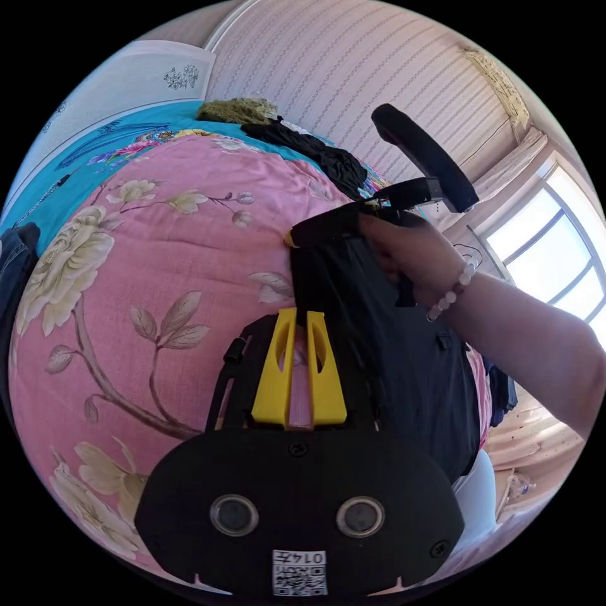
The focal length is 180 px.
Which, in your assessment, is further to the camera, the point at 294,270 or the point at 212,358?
the point at 294,270

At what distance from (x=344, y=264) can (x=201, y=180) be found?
24.4 centimetres

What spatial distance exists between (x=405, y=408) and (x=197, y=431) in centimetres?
22.0

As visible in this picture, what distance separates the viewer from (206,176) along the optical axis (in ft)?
0.651

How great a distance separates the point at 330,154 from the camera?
1.770 ft

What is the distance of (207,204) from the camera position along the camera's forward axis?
0.582 ft

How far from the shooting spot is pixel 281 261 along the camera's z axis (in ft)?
0.616

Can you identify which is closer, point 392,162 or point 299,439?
point 299,439

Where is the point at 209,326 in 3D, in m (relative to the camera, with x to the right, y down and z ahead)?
(-0.072, 0.012, 0.123)

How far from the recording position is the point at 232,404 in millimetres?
62

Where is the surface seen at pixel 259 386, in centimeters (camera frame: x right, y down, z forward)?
(-2.0, 3.3, 7.1)

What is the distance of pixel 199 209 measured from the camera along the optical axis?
17.0 centimetres

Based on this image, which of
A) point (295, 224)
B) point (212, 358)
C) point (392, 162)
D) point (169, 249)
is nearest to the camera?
point (212, 358)

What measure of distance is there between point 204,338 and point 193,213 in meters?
0.151

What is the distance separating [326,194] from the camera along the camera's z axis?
0.343 m

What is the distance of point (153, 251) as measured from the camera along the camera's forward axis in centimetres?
12.7

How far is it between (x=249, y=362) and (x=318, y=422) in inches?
1.66

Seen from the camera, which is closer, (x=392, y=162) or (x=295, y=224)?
(x=295, y=224)

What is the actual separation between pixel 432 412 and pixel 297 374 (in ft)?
0.776

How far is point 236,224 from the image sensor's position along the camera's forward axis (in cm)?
18.5

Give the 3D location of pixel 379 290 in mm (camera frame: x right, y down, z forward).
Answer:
(112, -29, 256)

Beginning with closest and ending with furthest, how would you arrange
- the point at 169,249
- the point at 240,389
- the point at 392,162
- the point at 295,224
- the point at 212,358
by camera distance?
the point at 240,389
the point at 212,358
the point at 169,249
the point at 295,224
the point at 392,162

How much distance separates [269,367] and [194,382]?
0.209ft
